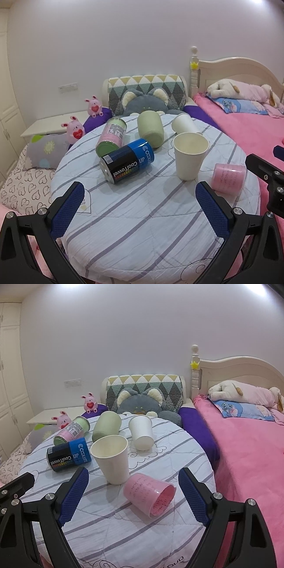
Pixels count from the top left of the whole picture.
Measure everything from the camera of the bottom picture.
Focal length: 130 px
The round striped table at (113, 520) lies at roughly 0.186 meters from the camera.
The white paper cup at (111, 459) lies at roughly 0.215 meters from the camera.
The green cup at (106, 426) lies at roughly 0.372 meters from the camera.
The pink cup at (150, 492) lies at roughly 0.180 meters from the camera.
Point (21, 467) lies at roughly 0.279 meters from the camera.
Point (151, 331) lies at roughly 0.999 meters from the camera.
